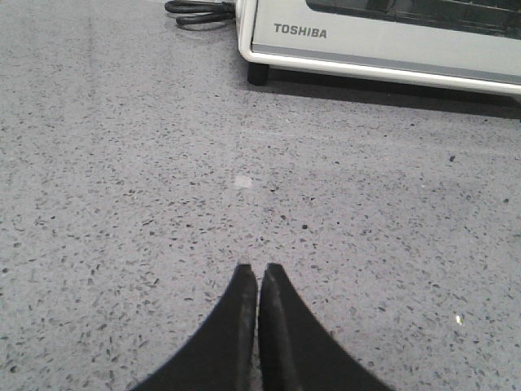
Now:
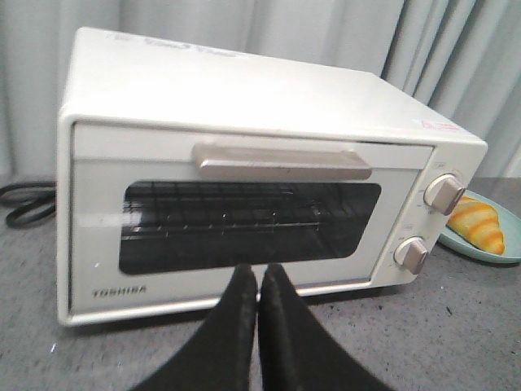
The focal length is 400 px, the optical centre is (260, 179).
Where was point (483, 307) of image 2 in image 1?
out of view
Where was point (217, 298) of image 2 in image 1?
[397, 68]
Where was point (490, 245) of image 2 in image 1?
out of view
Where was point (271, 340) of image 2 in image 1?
on the gripper
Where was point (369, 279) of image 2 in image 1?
out of view
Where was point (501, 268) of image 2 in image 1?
out of view
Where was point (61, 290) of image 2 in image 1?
[248, 9]
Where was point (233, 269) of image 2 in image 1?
[423, 30]
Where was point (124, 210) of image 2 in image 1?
out of view
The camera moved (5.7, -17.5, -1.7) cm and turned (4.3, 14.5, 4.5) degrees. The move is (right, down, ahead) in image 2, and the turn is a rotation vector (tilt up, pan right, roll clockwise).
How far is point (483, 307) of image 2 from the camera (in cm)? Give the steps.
In image 1: out of view, so can't triangulate
Depth by eye ≈ 48.3 cm
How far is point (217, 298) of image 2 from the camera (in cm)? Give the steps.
In image 1: (397, 68)
Lens distortion: small
With the camera's turn undone = (397, 68) rotated by (-4.3, -14.5, -4.5) degrees = (282, 99)
Shift in y = 99 - 298 = -199 px
Pixels from centre = 99 - 179 = -80 px
Depth = (focal length * move down - pixels from centre * move ahead) / shift = (400 * (-17.5) - (-80) * (-1.7)) / (-199) = (-7000 - 136) / (-199) = -7136 / (-199) = 35.9 cm
